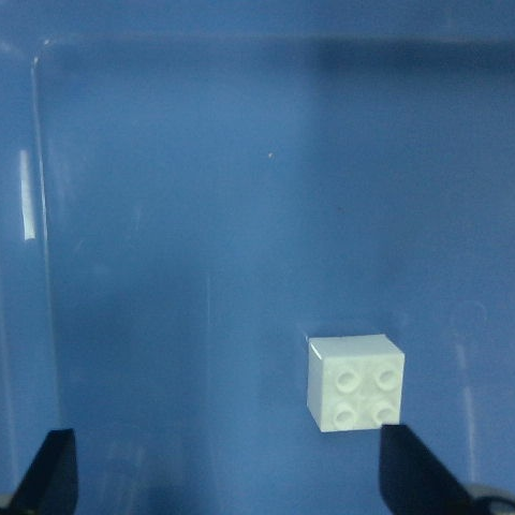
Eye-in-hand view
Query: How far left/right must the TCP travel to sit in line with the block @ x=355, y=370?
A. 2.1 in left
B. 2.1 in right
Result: B. 2.1 in right
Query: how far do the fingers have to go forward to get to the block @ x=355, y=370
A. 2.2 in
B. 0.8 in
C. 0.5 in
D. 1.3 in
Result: D. 1.3 in
